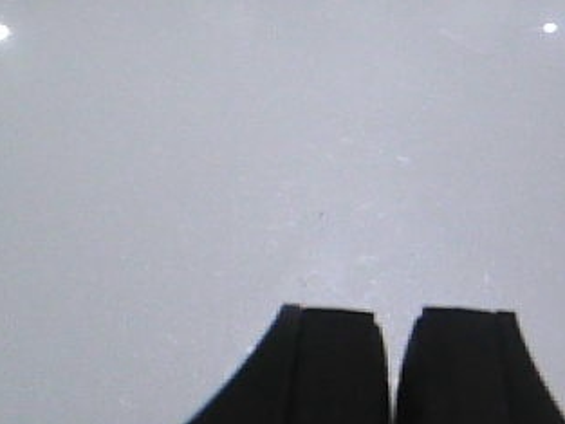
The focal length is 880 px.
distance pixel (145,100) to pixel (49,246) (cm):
11.5
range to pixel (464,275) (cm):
42.9
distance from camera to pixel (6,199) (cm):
49.8
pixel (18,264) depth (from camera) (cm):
46.6
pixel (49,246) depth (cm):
47.2
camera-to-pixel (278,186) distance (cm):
48.3
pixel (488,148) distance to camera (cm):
48.5
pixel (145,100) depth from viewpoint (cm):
54.1
